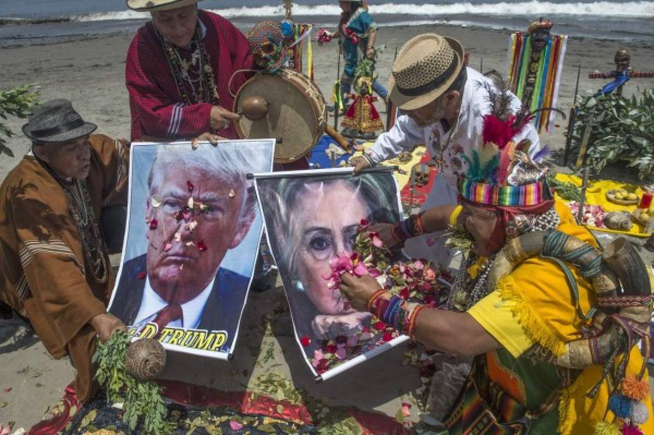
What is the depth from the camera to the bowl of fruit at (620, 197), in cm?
564.8
